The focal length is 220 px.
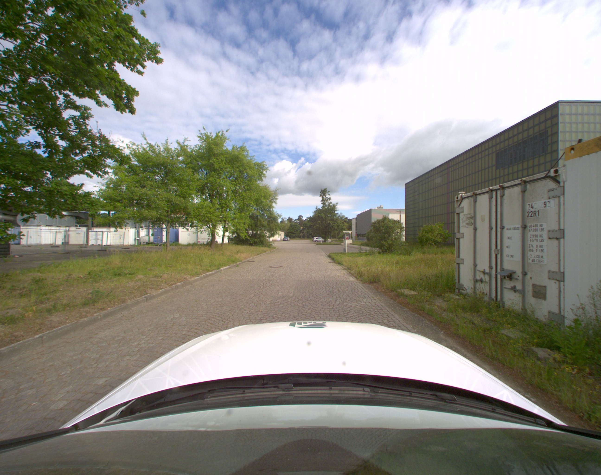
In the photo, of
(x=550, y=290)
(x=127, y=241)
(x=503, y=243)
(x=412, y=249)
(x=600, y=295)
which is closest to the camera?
(x=600, y=295)

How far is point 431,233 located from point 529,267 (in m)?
12.7

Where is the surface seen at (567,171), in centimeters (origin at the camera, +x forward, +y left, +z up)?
(329, -385, 93)

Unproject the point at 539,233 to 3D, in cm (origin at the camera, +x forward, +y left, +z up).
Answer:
(374, -391, 4)

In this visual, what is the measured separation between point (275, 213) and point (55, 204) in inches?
847

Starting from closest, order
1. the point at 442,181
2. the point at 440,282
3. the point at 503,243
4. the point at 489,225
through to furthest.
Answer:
the point at 503,243 < the point at 489,225 < the point at 440,282 < the point at 442,181

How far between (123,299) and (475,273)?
26.8 feet

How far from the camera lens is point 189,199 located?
1533 centimetres

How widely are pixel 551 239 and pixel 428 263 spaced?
25.8ft

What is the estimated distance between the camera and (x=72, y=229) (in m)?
36.8

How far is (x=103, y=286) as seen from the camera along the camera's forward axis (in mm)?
5952

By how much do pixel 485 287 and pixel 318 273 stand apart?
19.8 feet

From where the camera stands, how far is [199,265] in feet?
34.9

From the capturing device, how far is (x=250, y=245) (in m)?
28.2

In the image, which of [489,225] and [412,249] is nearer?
[489,225]

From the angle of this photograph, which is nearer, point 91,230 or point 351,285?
point 351,285

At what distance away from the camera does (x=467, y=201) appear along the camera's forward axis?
17.9 feet

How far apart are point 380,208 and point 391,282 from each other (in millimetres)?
64531

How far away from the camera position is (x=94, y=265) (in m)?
9.72

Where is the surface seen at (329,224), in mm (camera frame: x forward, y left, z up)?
(54212, -6078, 2865)

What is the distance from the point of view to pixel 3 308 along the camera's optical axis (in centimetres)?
410

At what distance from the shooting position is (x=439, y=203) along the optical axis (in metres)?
28.3
